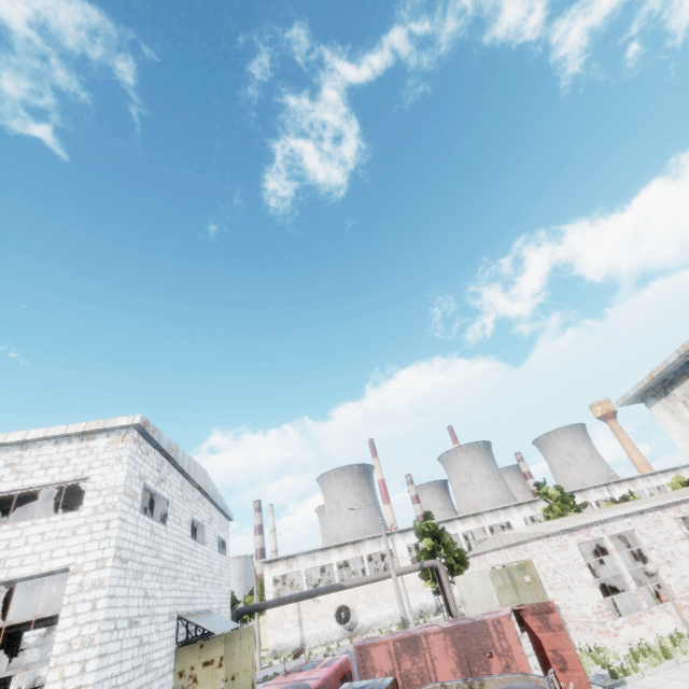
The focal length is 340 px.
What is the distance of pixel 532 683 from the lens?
619 cm

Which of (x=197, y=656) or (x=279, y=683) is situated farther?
(x=197, y=656)

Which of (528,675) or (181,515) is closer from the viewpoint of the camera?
(528,675)

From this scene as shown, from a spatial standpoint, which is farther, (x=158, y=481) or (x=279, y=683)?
(x=158, y=481)

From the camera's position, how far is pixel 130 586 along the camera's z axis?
35.8ft

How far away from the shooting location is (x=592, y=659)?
48.2 feet

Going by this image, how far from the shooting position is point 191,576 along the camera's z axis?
658 inches

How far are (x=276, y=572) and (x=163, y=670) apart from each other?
118 feet

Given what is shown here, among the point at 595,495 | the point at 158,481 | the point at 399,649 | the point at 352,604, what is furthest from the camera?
the point at 595,495

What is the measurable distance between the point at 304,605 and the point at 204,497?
31.6m

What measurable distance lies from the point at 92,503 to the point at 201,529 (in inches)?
423

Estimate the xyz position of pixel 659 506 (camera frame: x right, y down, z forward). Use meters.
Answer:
(17.65, 9.08, 19.31)

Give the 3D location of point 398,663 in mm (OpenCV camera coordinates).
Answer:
(1814, 10648, 11492)

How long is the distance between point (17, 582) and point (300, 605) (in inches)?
1627

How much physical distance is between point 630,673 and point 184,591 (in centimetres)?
1816

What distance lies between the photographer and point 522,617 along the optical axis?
39.4 feet

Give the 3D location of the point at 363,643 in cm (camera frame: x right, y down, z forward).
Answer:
(67, 1068, 1231)

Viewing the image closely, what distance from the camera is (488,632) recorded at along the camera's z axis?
430 inches

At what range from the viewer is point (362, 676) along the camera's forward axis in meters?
11.7

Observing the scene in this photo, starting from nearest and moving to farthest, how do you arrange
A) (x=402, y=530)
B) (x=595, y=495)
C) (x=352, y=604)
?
(x=352, y=604) → (x=402, y=530) → (x=595, y=495)

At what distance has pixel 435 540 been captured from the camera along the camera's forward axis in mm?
31438

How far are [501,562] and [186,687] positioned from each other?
1963 centimetres

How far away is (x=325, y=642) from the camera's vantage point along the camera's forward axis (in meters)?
40.4
